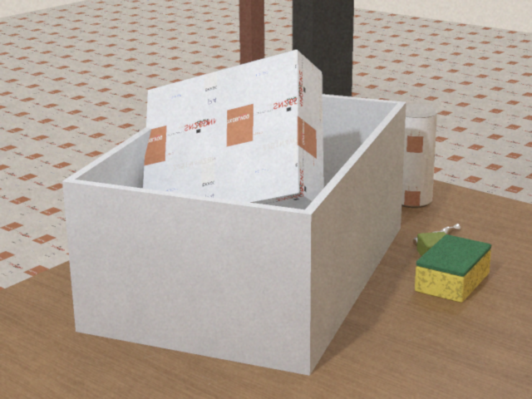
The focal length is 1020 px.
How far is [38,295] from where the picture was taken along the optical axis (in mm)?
1153

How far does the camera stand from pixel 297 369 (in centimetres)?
99.3

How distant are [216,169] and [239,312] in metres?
0.181

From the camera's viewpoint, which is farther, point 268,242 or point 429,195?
point 429,195

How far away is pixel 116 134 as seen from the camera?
13.621 ft

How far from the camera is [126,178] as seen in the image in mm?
1124

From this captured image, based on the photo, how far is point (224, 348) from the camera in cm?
101.6

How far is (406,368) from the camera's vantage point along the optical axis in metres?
1.001

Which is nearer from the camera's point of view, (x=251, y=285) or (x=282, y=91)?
(x=251, y=285)

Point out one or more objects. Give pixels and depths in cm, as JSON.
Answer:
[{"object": "can", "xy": [419, 155], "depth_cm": 135.1}, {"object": "box", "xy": [240, 134], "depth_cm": 109.9}]

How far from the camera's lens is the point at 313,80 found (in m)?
1.120

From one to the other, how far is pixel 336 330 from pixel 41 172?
2.831 metres

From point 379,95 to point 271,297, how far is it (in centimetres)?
375.2

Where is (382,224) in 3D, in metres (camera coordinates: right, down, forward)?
(0.140, 0.029, 1.217)

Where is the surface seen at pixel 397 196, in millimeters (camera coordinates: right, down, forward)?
(166, -4, 1279)

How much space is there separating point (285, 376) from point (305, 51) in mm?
3421

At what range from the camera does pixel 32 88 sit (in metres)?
4.804
